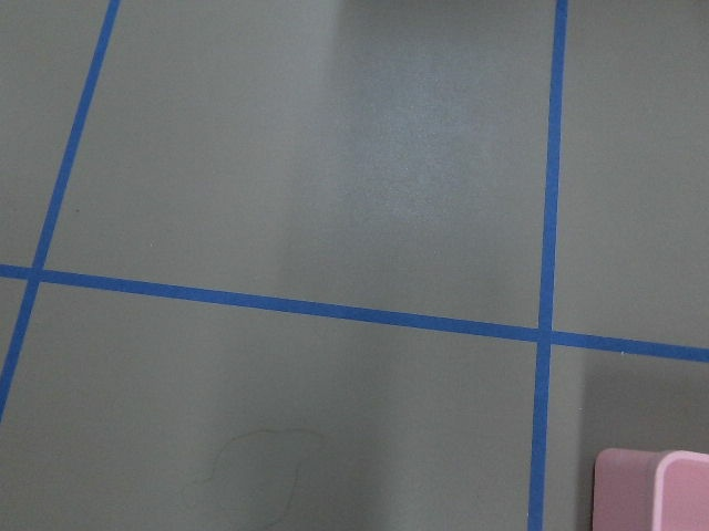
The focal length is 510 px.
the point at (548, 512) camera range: 14 in
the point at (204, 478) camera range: 15 in
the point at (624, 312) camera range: 15 in
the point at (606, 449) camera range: 14 in
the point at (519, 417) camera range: 15 in
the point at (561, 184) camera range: 16 in
